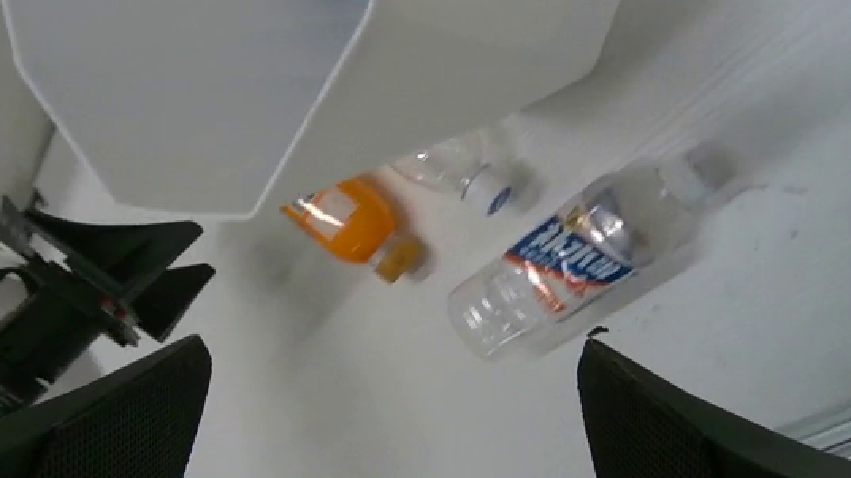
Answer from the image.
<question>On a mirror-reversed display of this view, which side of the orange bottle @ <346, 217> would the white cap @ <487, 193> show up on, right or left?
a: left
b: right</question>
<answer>a: left</answer>
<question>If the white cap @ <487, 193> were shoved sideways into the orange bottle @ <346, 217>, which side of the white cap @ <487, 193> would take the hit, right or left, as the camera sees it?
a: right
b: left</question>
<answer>b: left</answer>
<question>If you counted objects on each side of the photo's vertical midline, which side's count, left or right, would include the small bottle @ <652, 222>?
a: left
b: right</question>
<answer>b: right</answer>
